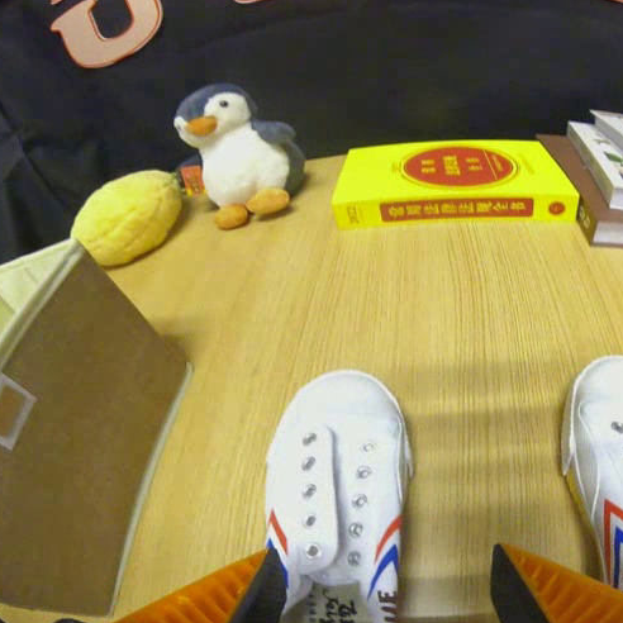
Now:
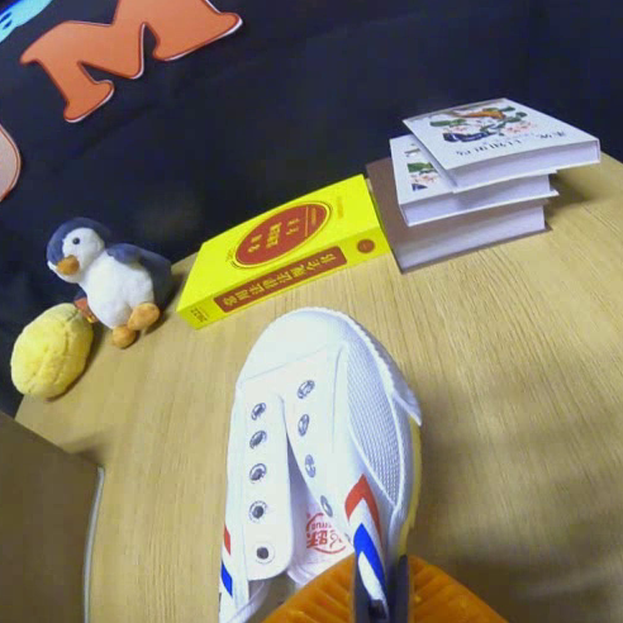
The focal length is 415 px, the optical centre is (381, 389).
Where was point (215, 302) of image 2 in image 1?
[379, 207]
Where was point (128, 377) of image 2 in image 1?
[233, 262]
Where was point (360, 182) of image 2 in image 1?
[540, 149]
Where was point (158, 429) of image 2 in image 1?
[287, 328]
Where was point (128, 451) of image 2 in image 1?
[234, 345]
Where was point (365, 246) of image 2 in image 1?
[556, 208]
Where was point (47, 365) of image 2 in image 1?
[125, 226]
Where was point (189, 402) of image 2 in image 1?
[335, 305]
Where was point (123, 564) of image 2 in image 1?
[213, 484]
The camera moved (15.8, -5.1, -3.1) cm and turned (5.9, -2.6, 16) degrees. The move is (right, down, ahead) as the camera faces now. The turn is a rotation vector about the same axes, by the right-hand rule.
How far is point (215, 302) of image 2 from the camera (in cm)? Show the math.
Match in image 1: (379, 207)
Lens distortion: too large to triangulate
Depth by eye ≈ 45.6 cm
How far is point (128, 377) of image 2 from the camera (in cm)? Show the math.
Match in image 1: (233, 262)
Lens distortion: too large to triangulate
Depth by eye ≈ 48.4 cm
